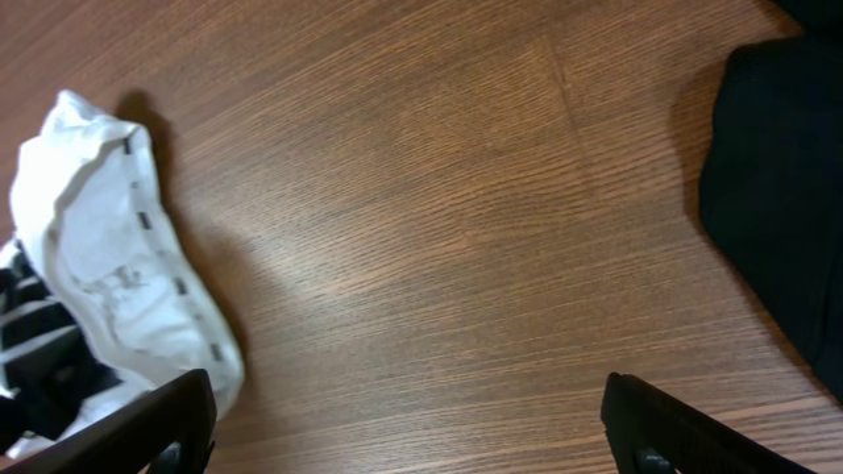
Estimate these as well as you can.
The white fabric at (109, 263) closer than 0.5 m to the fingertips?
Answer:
Yes
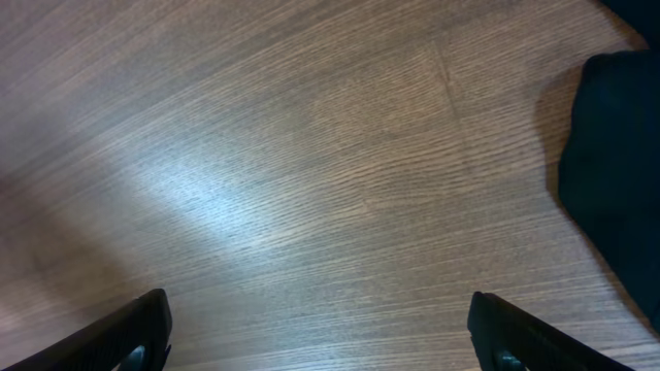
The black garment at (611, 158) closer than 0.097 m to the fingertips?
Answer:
No
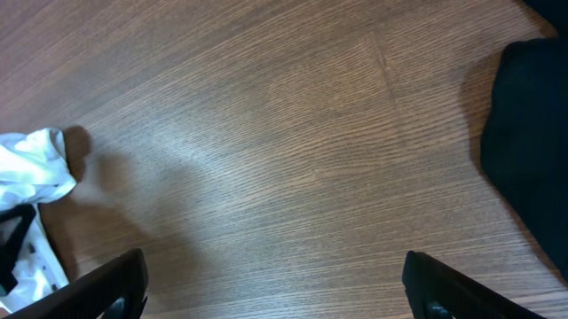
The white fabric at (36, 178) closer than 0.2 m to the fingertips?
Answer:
No
